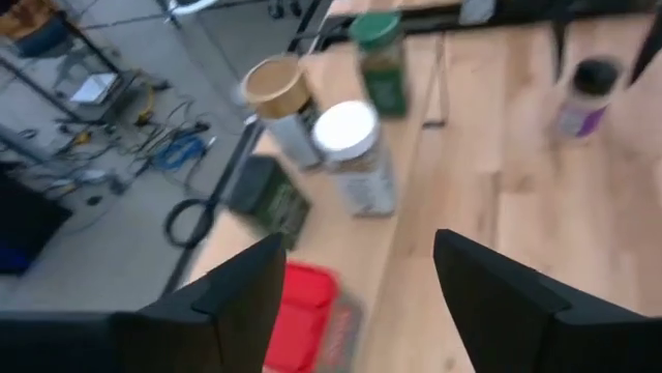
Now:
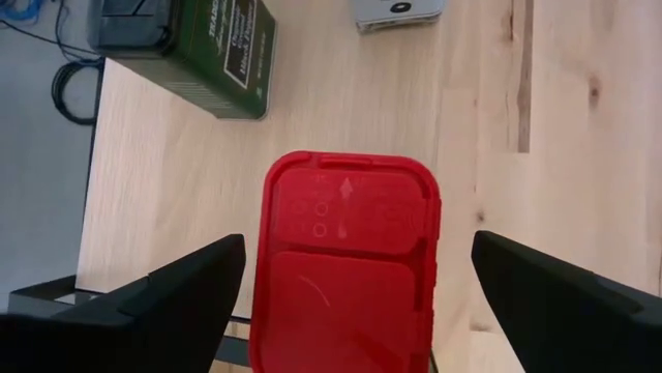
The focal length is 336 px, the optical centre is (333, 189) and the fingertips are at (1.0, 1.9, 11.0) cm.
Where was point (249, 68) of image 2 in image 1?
[289, 226]
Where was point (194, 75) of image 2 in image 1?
[261, 225]
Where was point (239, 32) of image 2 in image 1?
[285, 211]
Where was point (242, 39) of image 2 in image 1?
[286, 214]
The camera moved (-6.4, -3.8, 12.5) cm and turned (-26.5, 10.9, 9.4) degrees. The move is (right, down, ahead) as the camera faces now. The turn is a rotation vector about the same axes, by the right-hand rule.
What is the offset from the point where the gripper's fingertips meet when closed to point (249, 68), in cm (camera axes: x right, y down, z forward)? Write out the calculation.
Match in image 1: (289, 226)
Lens distortion: small
Corrected for the turn = (289, 226) rotated by (26.5, -10.9, -9.4) degrees = (210, 77)
Parallax in x = 210 - 249 = -39 px
Pixels from centre = 210 - 333 = -123 px
Depth = (focal length * move right - pixels from centre * move ahead) / parallax = (336 * (-6.4) - (-123) * 12.5) / (-39) = (-2150.4 - (-1537.5)) / (-39) = -612.9 / (-39) = 15.7 cm
Right of the camera = (x - centre x) * depth / focal length = (249 - 333) * 15.7 / 336 = -3.9 cm
Down from the camera = (y - centre y) * depth / focal length = (68 - 189) * 15.7 / 336 = -5.7 cm
Offset = (right, down, depth) - fingertips = (-3.9, -5.7, 15.7) - (1.0, 1.9, 11.0) = (-4.9, -7.6, 4.7) cm
Would closing now pinch that exact spot? no
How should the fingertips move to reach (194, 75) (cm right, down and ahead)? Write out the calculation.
Match in image 1: (261, 225)
Lens distortion: small, but the parallax is too slight for a reliable depth
Depth ~ 12.0 cm
Right of the camera = (x - centre x) * depth / focal length = (194 - 333) * 12.0 / 336 = -5.0 cm
Down from the camera = (y - centre y) * depth / focal length = (75 - 189) * 12.0 / 336 = -4.1 cm
Offset = (right, down, depth) - fingertips = (-5.0, -4.1, 12.0) - (1.0, 1.9, 11.0) = (-6.0, -6.0, 1.0) cm
Would closing now pinch that exact spot? no
